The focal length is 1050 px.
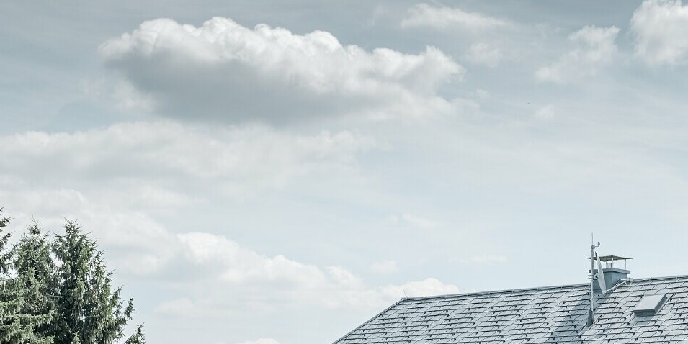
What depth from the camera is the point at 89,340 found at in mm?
53425

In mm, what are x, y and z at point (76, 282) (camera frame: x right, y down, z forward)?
(-13727, 5679, 53689)

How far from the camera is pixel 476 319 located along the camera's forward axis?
5618 cm

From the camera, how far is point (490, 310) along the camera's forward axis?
5666cm

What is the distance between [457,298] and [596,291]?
8.51m

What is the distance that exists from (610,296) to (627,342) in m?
5.31

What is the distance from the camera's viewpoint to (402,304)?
61029 millimetres

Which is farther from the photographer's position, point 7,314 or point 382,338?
point 382,338

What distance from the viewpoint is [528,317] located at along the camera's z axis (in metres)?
54.5

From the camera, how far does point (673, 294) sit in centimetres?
5079

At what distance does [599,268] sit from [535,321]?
4257 millimetres

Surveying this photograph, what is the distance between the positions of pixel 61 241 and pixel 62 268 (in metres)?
1.44

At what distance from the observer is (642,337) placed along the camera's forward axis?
47984 mm

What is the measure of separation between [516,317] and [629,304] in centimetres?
607

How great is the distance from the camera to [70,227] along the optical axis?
2165 inches

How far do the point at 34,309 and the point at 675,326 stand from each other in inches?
1239

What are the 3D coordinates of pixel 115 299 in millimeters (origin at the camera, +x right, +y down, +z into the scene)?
(-11859, 6639, 54349)

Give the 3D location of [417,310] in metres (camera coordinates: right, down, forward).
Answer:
(4.14, 7.82, 59.49)

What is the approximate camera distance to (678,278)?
52198mm
